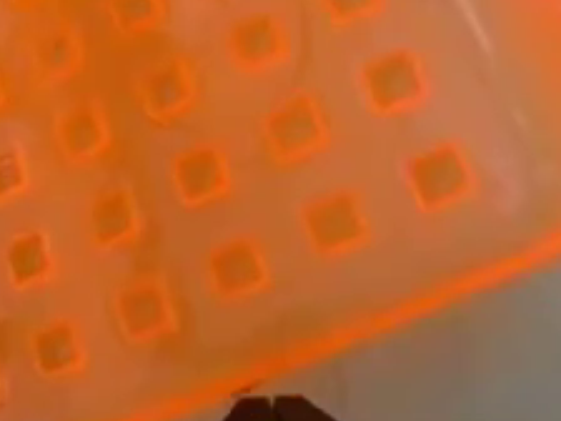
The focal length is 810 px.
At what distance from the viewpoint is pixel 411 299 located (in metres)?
0.128

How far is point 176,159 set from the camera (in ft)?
0.459

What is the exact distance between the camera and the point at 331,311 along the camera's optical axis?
130 mm

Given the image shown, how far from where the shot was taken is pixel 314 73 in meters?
0.140

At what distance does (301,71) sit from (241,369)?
0.051 metres

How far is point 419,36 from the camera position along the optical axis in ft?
0.458

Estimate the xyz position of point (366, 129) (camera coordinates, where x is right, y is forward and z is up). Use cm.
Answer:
(1.4, 13.7, 1.3)

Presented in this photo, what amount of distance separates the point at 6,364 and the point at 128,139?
1.75 inches

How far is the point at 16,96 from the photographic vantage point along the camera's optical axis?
0.480 feet

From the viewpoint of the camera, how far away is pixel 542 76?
136 mm

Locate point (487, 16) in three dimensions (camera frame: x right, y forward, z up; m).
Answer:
(0.033, 0.139, 0.031)

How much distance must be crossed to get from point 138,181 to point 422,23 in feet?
0.176

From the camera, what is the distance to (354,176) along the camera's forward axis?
0.444 feet

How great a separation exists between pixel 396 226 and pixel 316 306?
18 millimetres

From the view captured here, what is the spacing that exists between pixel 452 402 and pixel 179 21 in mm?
79

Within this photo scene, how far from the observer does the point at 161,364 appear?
0.132 m

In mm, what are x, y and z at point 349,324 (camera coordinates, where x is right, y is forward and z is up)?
(11, 129, -18)
